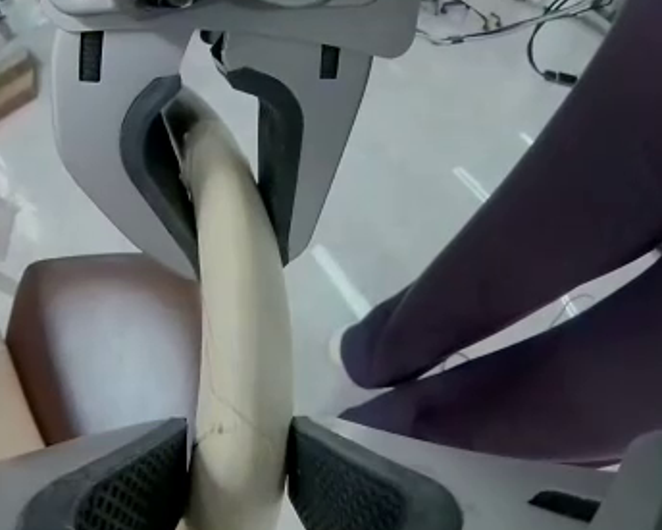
(1) How much distance separates the camera from the seat located at (97, 344)?
Solution: 0.290 m
(2) Which is farther from the spot the photo was taken from, pixel (143, 184) or pixel (457, 220)?
Solution: pixel (457, 220)
(3) Please report the distance between the lens and the spot located at (239, 344).
Solution: 0.087 m
(4) From the camera, how far is pixel (324, 355)?
Solution: 0.782 m
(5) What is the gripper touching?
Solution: A long, curved cream-coloured object
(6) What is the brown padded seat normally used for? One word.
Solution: Sitting
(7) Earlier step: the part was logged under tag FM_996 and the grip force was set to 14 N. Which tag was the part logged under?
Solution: Tag FM_996
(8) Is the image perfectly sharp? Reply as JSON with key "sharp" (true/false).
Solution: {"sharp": false}
